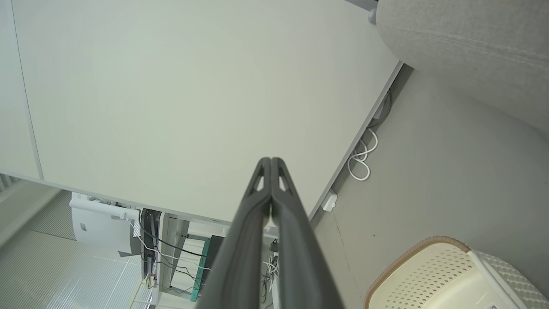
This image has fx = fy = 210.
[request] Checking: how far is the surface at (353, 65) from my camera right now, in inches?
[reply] Approximately 26.3 inches.
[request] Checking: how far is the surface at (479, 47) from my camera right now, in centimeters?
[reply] The surface at (479, 47) sits about 17.8 centimeters away.
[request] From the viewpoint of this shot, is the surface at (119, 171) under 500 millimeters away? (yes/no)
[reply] No
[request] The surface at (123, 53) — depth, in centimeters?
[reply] Approximately 61.4 centimeters.
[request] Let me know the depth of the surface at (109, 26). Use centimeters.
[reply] The surface at (109, 26) sits about 57.6 centimeters away.
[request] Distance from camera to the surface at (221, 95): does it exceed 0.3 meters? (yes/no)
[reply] Yes
